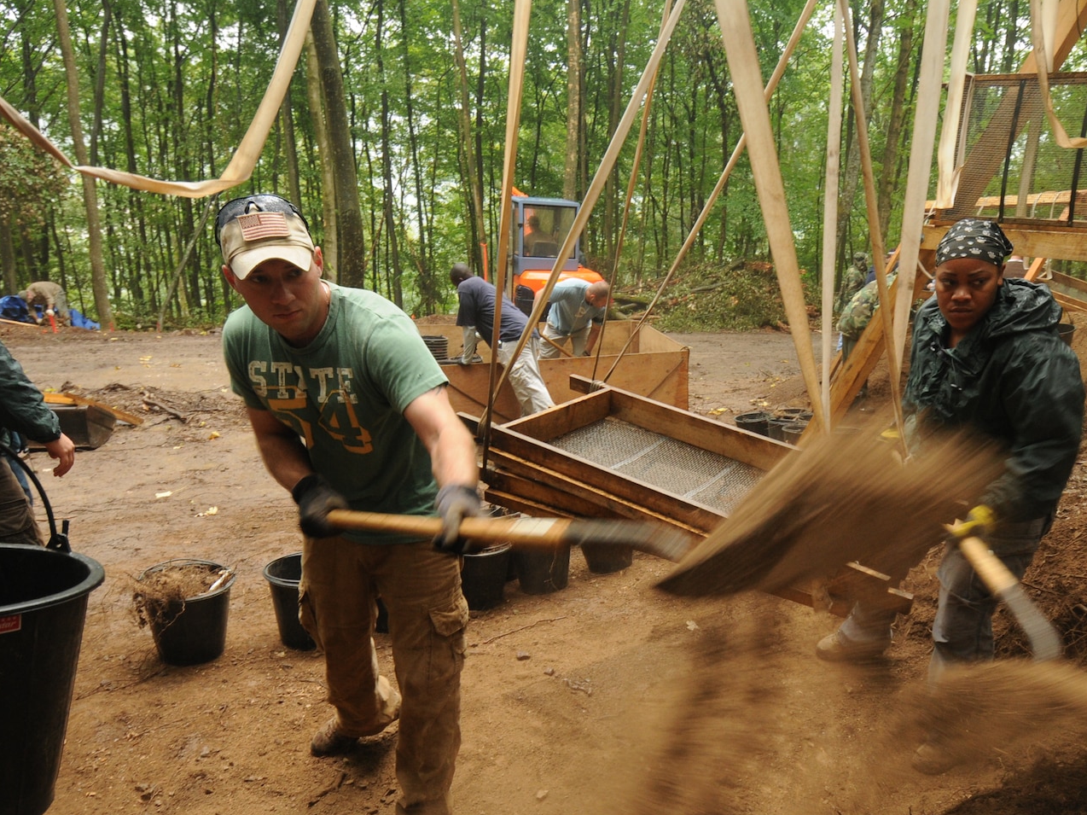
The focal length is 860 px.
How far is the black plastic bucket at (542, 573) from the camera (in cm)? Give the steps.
Edges: (516, 570), (569, 570)
True size ≈ 31.4 cm
Apparent size = 569 - 516 = 53 px
Distance from the camera = focal length × true size / apparent size = 860 × 31.4 / 53 = 509.5 cm
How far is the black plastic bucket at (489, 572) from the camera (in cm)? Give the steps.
Edges: (487, 546), (487, 609)
True size ≈ 35.7 cm
Apparent size = 609 - 546 = 63 px
Distance from the camera = focal length × true size / apparent size = 860 × 35.7 / 63 = 487.3 cm
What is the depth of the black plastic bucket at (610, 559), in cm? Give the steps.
Edges: (582, 551), (634, 551)
True size ≈ 32.8 cm
Apparent size = 634 - 582 = 52 px
Distance from the camera = focal length × true size / apparent size = 860 × 32.8 / 52 = 542.5 cm
